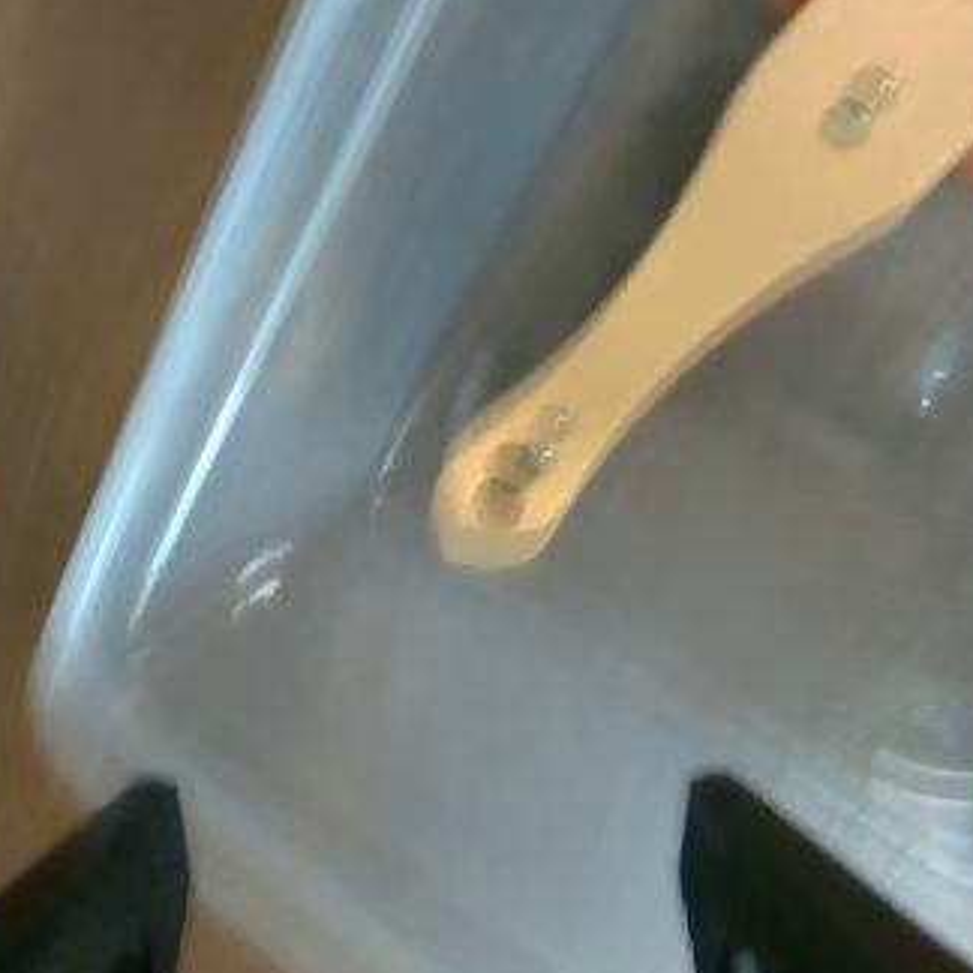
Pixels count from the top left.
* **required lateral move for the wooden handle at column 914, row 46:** Right.
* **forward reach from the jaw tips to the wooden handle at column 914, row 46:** 9 cm.
